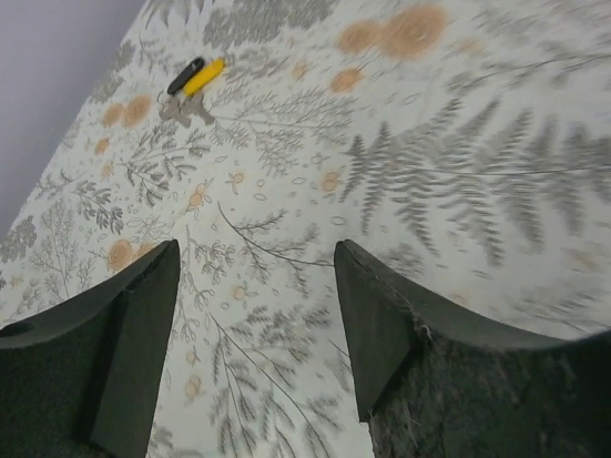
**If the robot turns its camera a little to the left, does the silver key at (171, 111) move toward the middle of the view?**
yes

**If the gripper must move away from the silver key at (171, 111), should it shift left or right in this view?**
right

